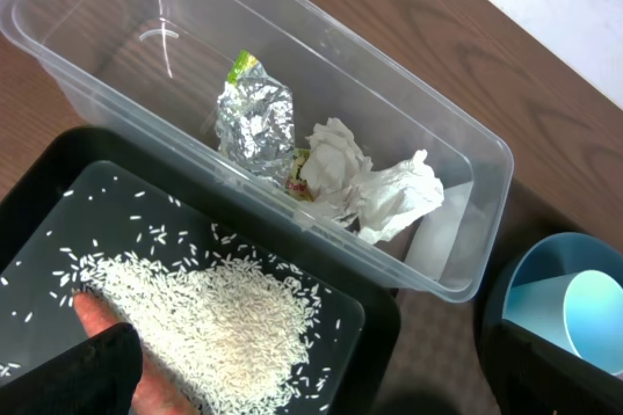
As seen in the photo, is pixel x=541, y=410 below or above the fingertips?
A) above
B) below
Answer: B
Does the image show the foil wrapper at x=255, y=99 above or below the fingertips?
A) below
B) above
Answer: B
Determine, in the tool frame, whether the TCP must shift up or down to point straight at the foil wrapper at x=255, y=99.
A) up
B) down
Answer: A
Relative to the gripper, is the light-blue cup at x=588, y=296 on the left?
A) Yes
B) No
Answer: B
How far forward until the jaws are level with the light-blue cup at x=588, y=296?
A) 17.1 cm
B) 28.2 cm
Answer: A
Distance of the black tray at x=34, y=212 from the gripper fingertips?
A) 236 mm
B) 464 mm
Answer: A
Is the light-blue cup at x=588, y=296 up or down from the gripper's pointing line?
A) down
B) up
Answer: A
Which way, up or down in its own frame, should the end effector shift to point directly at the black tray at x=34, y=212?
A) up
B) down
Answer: B
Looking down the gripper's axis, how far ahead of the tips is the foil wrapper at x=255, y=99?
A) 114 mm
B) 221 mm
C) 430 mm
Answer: B
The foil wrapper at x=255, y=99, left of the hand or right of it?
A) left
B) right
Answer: A
